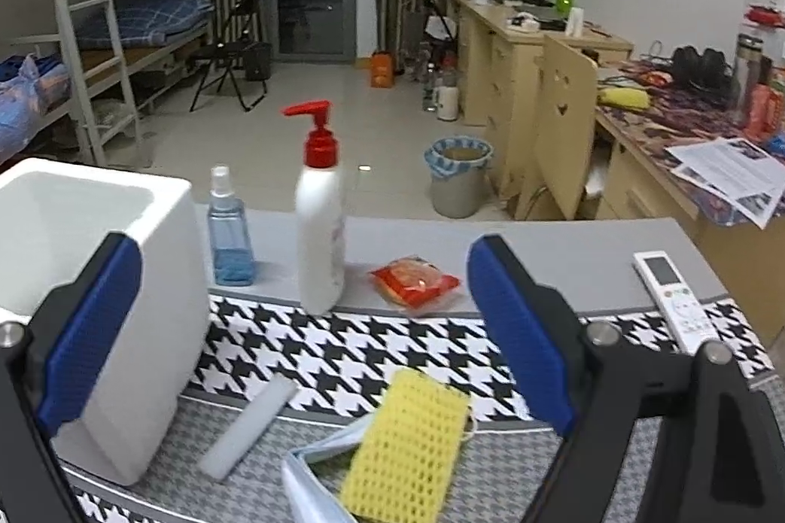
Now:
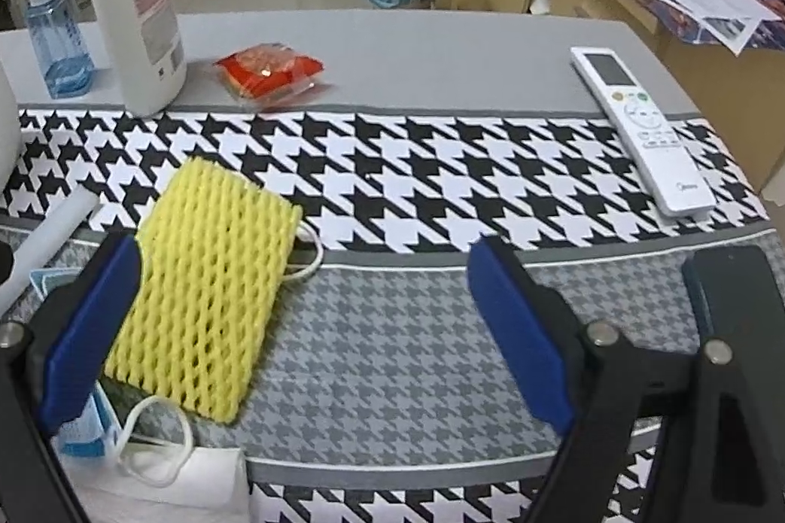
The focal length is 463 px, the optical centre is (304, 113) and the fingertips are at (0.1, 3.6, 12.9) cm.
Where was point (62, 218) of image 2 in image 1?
[270, 401]
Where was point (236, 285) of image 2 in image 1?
[436, 451]
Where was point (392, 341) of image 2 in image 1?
[525, 475]
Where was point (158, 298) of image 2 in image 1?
[390, 462]
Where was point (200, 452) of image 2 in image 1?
out of view
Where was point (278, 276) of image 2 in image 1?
[458, 442]
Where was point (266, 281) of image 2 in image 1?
[453, 446]
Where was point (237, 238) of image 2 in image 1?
[437, 420]
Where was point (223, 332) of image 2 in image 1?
[429, 479]
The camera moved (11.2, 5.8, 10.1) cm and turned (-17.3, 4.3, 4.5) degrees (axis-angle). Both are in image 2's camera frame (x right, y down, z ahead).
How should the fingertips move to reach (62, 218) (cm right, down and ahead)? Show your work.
In image 1: (270, 401)
Lens distortion: too large to triangulate
Depth ≈ 25.3 cm
Right of the camera ≈ -14.9 cm
Down from the camera ≈ 6.5 cm
Offset = (right, down, depth) - fingertips = (-14.9, 6.5, 25.3) - (0.1, 3.6, 12.9) = (-15.0, 2.9, 12.4) cm
Between the fingers? no
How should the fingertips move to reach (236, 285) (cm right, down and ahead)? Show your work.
In image 1: (436, 451)
Lens distortion: too large to triangulate
Depth ≈ 19.5 cm
Right of the camera ≈ -3.0 cm
Down from the camera ≈ 7.7 cm
Offset = (right, down, depth) - fingertips = (-3.0, 7.7, 19.5) - (0.1, 3.6, 12.9) = (-3.1, 4.1, 6.6) cm
Between the fingers? no
